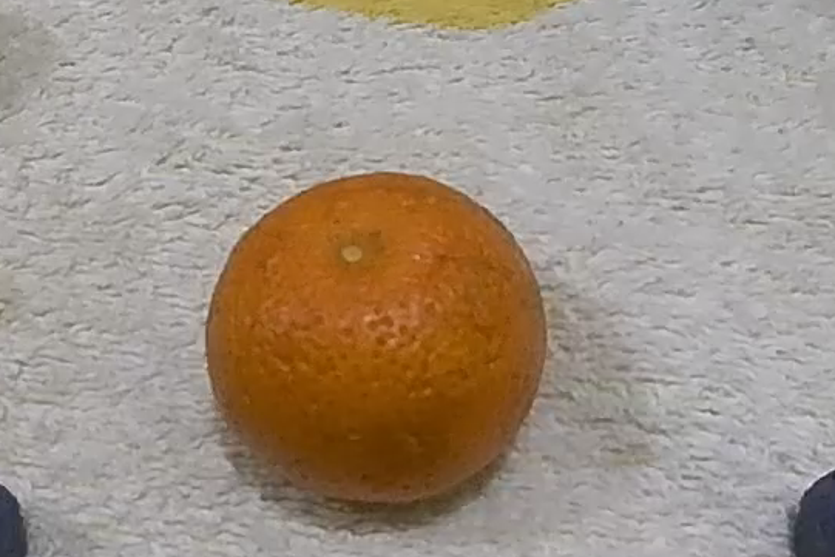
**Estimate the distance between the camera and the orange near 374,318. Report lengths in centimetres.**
Maybe 9.5 centimetres.

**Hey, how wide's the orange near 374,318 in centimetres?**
Approximately 3.7 centimetres.

